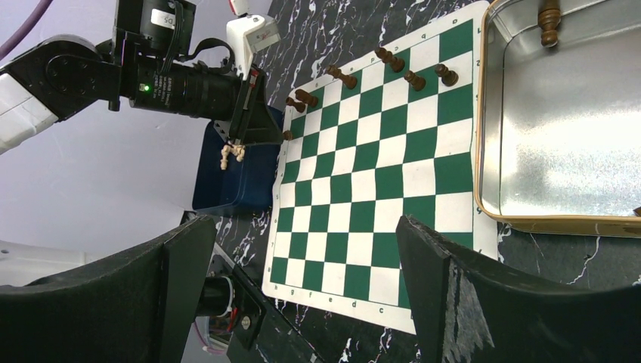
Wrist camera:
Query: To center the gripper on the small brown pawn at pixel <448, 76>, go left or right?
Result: Right, judging by the image.
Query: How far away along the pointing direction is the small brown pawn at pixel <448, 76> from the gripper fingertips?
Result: 21.2 centimetres ahead.
